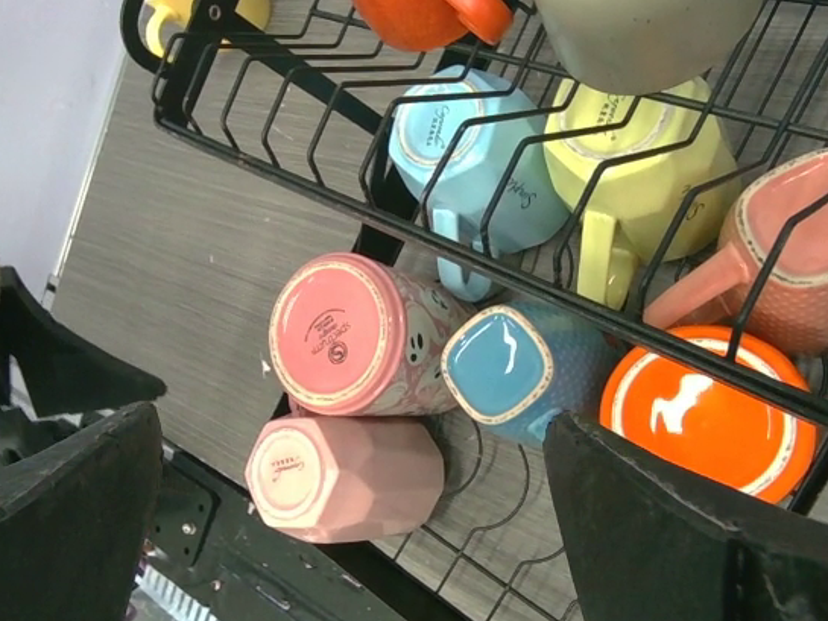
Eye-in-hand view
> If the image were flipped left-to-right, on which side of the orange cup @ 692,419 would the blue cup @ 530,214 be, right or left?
right
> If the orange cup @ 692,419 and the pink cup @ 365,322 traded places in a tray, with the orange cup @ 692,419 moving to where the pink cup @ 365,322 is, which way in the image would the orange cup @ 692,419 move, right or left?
left
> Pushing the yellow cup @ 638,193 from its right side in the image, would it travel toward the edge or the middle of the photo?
the middle
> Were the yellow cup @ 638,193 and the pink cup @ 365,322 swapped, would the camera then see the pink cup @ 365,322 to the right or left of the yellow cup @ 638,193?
right
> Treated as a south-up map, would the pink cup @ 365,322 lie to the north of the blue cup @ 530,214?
yes
